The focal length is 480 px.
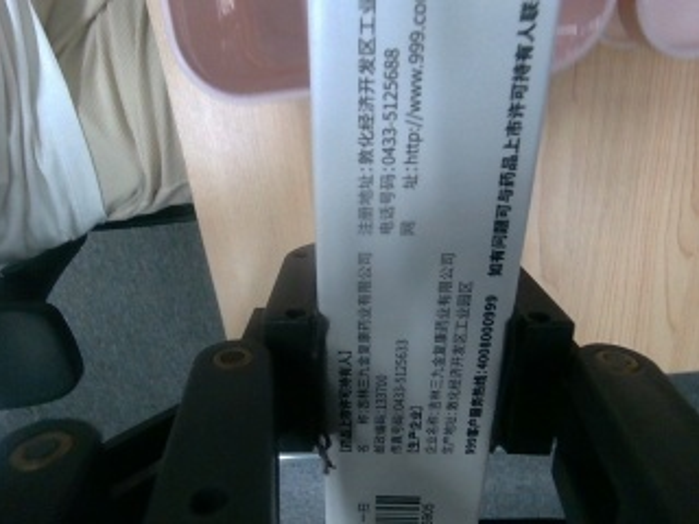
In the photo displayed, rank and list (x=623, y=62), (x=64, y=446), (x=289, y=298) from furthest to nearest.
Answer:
(x=623, y=62) > (x=289, y=298) > (x=64, y=446)

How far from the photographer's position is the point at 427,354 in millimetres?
75

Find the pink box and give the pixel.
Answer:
[237,42]

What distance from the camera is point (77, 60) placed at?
320mm

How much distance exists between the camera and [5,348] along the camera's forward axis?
0.358 meters

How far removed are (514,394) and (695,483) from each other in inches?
1.19

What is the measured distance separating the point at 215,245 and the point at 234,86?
0.176m

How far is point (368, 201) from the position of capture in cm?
6.5

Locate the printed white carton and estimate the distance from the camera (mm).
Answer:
(422, 164), 63 mm

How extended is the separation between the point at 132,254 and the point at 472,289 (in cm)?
103.8

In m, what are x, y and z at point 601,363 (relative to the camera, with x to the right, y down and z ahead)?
(0.038, 0.015, 0.071)

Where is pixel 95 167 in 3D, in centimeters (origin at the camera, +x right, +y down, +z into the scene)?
(-18.6, -7.0, 34.5)

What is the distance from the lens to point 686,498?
47 mm

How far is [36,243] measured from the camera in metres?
0.398

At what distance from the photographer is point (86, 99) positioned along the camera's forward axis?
1.058ft

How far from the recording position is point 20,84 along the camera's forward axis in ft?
1.001

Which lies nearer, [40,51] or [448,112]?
[448,112]

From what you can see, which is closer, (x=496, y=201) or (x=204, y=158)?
(x=496, y=201)

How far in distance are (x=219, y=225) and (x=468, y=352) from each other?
28.2 centimetres
